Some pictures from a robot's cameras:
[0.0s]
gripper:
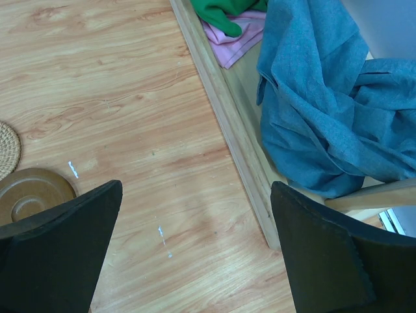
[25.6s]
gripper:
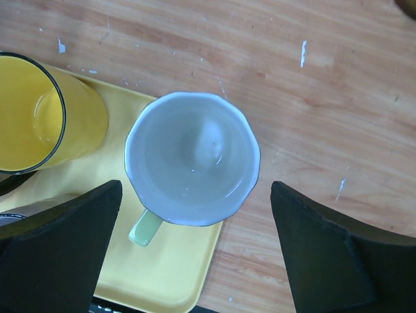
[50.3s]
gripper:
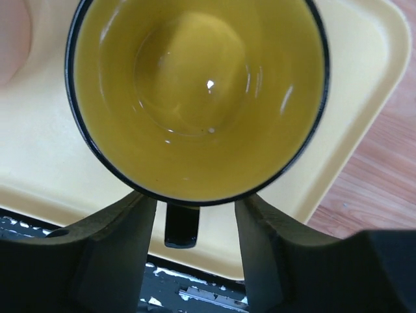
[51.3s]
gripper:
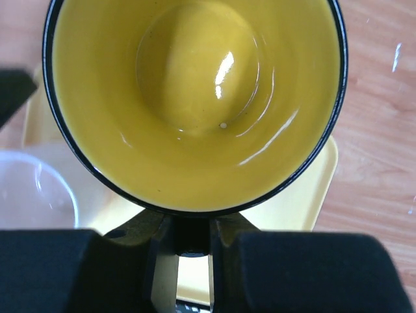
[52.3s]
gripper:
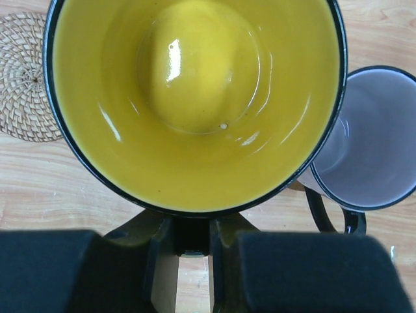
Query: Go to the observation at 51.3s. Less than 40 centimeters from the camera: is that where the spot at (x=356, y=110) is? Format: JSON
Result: {"value": true}
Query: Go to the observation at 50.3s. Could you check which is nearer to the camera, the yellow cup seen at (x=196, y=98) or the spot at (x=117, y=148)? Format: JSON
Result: {"value": "spot at (x=117, y=148)"}
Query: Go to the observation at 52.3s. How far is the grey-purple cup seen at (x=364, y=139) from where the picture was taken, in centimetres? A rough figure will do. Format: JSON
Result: {"value_cm": 21}
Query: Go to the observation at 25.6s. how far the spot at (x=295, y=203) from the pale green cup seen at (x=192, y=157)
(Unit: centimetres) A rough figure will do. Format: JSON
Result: {"value_cm": 15}
